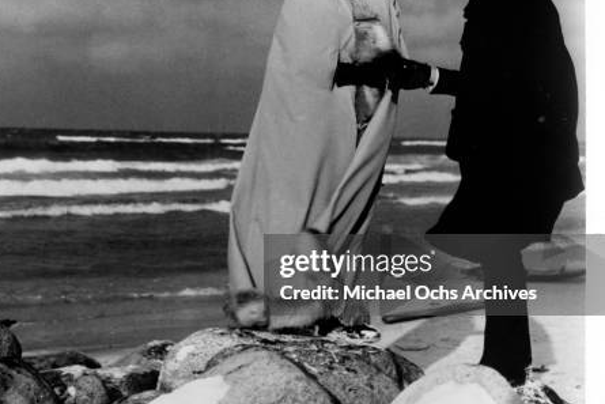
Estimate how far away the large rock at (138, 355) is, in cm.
778.1
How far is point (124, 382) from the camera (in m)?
7.406
